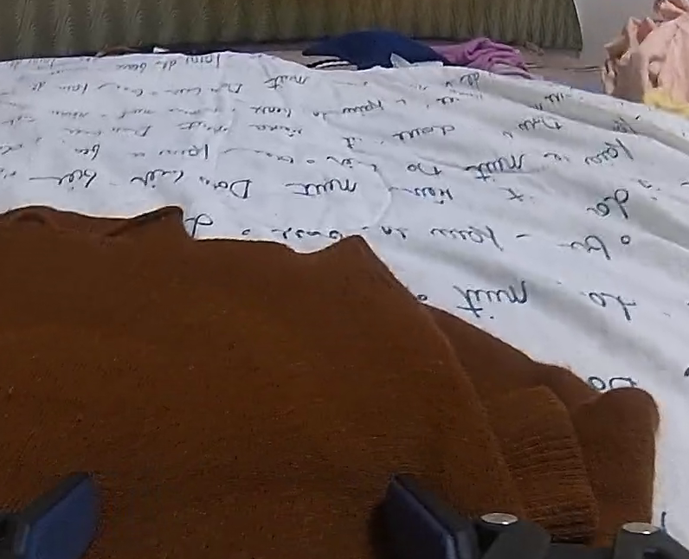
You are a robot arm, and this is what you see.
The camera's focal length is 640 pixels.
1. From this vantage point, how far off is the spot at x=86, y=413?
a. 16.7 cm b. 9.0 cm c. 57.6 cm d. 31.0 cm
a. 16.7 cm
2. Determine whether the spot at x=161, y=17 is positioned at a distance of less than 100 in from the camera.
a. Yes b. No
a. Yes
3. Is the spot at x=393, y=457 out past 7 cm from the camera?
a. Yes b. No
a. Yes
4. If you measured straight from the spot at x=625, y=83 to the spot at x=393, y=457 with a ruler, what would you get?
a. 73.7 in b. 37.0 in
b. 37.0 in
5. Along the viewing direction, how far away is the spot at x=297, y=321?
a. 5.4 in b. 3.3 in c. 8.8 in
c. 8.8 in
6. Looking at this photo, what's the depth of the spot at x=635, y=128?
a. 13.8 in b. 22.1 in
b. 22.1 in
